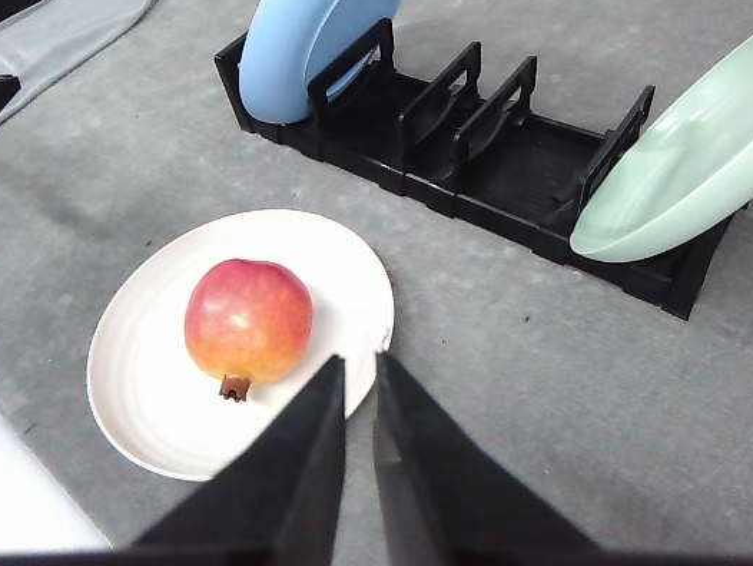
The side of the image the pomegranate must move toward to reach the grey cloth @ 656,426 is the right.
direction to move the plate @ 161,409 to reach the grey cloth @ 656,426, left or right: right
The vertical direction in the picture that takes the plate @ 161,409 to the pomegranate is up.
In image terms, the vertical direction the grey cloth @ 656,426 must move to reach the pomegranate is up.
